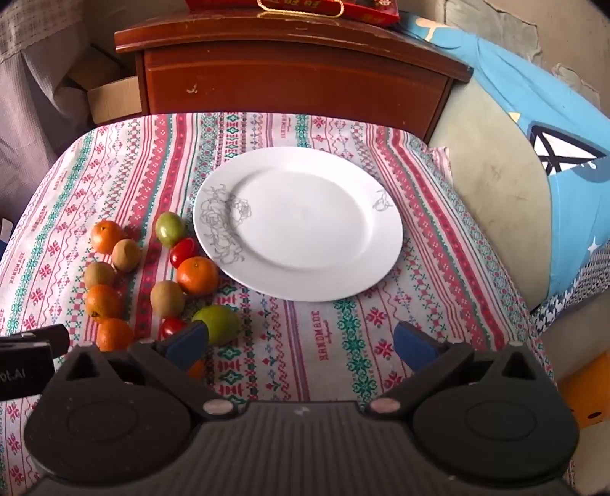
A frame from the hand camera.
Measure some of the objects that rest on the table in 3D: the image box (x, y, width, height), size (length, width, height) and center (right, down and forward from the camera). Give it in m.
green fruit: [155, 212, 31, 36]; [0.029, 0.025, 0.022]; [-0.120, -0.014, 0.234] m

